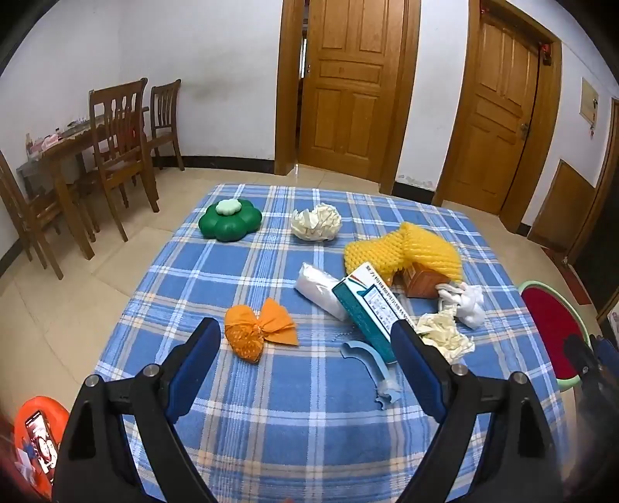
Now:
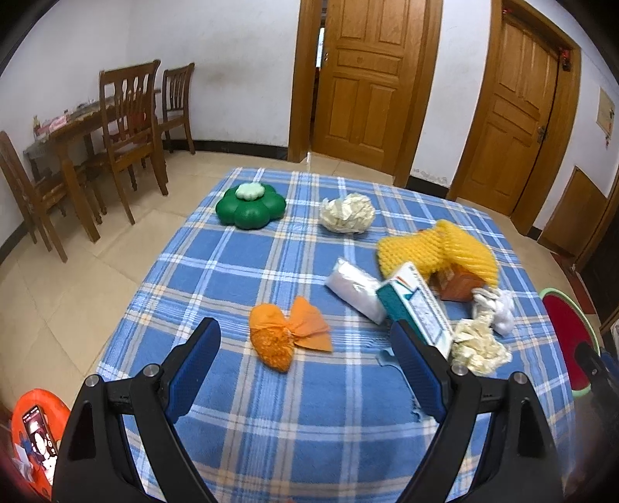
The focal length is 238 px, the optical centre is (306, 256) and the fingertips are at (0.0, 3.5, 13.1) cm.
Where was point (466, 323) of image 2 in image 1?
[429, 317]
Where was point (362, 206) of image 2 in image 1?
[328, 215]
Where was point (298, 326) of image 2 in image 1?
[267, 323]
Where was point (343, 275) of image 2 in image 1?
[307, 278]
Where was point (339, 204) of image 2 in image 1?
[307, 214]
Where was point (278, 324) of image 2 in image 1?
[249, 322]
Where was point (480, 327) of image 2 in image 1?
[442, 320]
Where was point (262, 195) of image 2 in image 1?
[239, 210]
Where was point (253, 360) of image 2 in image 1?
[229, 354]
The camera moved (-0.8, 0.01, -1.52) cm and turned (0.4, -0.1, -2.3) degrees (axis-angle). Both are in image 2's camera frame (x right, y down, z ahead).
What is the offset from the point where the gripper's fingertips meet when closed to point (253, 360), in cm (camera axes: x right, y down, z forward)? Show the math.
Same point in image 1: (229, 354)
Lens distortion: too large to triangulate
Depth ≈ 17.9 cm
Right of the camera ≈ -4.4 cm
Down from the camera ≈ 8.6 cm
Offset = (right, down, depth) - fingertips = (-4.4, 8.6, 17.9) - (0.0, 3.5, 13.1) = (-4.4, 5.1, 4.8) cm
Is that point where the fingertips would close? no
